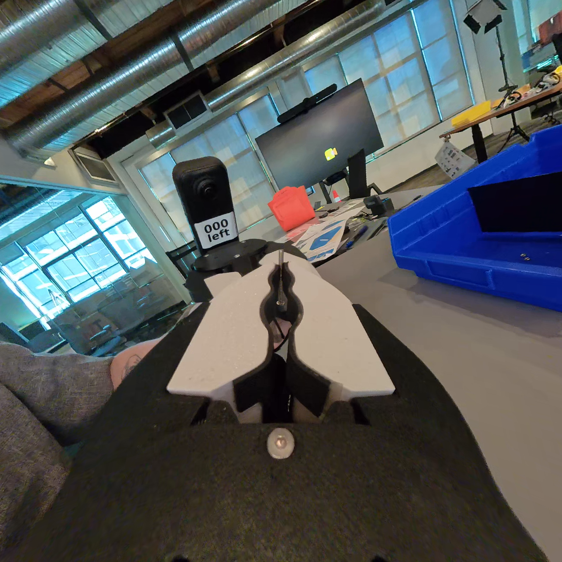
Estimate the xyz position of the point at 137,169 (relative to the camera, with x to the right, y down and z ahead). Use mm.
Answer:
(-2757, -2133, 4527)

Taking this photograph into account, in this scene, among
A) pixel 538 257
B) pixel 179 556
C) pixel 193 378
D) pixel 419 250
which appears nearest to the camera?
pixel 179 556

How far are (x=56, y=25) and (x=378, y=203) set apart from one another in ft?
9.162

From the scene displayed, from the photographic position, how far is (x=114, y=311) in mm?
4178

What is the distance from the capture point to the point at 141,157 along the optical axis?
4.433m

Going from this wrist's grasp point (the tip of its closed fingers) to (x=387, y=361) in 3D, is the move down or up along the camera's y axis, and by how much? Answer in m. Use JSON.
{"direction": "down", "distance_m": 0.033}

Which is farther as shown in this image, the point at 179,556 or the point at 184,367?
the point at 184,367

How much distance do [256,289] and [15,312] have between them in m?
5.577

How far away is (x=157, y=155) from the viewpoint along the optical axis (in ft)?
14.735

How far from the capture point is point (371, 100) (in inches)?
184.41

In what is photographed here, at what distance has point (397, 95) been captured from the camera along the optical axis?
4.713 metres

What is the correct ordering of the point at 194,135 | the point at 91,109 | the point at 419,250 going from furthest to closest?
1. the point at 194,135
2. the point at 91,109
3. the point at 419,250

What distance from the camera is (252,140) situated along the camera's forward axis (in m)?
4.704

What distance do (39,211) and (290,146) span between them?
13.407ft

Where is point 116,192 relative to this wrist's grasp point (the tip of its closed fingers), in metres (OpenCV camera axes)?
(-2.856, -1.538, 3.960)

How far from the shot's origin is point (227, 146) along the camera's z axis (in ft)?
15.328

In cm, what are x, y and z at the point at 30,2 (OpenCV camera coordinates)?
(-180.0, -200.0, 169.1)

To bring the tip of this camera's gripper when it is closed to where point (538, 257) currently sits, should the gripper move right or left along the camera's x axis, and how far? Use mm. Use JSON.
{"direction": "right", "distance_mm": 299}

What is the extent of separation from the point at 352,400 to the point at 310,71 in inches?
234.41

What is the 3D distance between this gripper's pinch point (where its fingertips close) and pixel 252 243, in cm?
9.9

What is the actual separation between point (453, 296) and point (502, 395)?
0.464ft

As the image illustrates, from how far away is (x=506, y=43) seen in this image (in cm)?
426.2

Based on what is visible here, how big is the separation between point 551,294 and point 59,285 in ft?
19.364

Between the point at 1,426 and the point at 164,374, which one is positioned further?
the point at 1,426

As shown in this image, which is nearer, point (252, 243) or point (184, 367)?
point (184, 367)

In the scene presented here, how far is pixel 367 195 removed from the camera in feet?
7.090

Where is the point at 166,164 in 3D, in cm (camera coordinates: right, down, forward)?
(-219.1, -221.9, 450.7)
